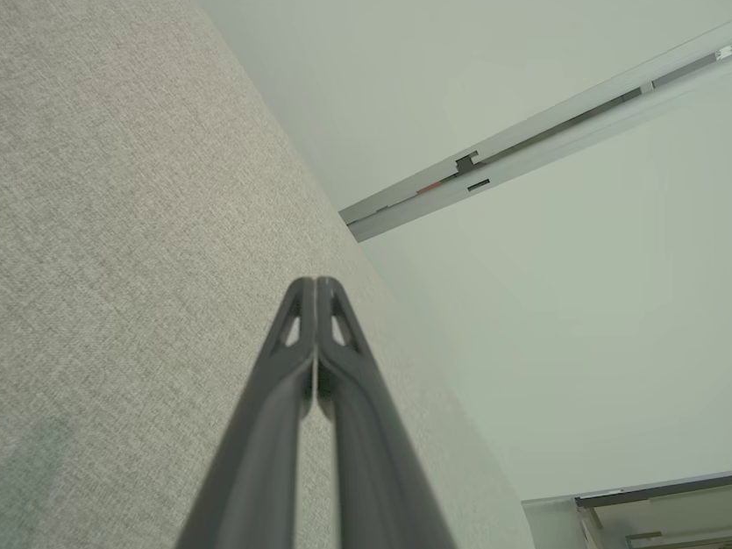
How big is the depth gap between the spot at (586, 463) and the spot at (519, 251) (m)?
Roughly 0.302m.
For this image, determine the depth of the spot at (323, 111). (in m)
It's about 0.666m away.
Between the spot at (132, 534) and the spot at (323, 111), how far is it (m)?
Somewhere around 0.631m.
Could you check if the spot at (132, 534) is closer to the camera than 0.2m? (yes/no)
yes
